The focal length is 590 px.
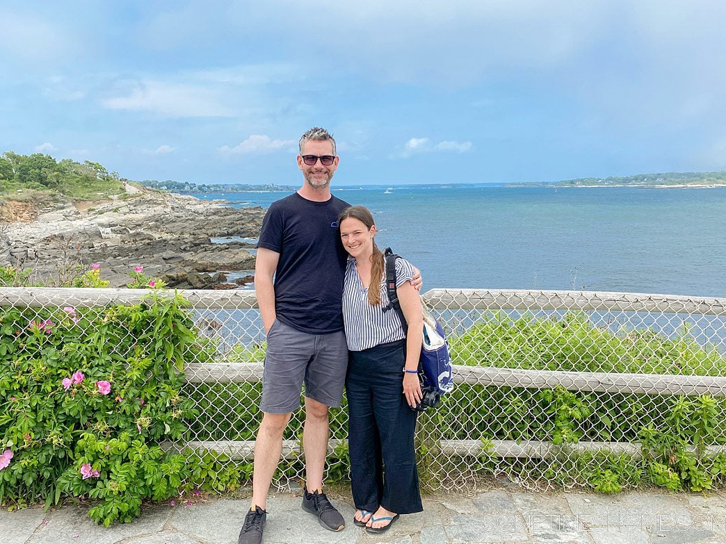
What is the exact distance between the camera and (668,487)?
382 centimetres

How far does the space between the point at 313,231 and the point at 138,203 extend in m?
63.3

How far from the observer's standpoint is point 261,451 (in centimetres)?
347

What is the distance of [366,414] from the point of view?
136 inches

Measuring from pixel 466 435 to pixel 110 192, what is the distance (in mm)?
72537

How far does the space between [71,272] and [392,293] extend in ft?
9.33

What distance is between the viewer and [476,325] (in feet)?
14.1

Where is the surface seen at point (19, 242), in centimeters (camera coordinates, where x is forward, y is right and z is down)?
(2786, -1622, -141)

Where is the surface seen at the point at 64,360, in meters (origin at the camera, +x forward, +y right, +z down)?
(3.58, -1.81, 0.54)

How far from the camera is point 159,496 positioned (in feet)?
11.7

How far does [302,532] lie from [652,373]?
2569 mm

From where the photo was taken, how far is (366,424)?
3.48 metres

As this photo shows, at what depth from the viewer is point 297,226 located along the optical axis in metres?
3.25

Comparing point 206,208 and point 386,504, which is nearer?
point 386,504

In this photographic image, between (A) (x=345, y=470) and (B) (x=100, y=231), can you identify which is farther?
(B) (x=100, y=231)

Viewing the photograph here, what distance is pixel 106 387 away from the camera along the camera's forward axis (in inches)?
140

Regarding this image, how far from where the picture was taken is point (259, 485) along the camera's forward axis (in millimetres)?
3480

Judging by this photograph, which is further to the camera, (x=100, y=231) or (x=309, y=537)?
(x=100, y=231)

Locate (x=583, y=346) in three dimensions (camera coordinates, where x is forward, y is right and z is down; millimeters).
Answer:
(4121, 1549, 522)

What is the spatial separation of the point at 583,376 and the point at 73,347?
3219mm

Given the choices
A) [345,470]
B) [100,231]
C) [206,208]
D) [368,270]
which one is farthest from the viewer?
[206,208]

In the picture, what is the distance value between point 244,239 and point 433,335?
38673 millimetres

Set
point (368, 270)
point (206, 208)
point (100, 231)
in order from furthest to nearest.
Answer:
point (206, 208) > point (100, 231) > point (368, 270)
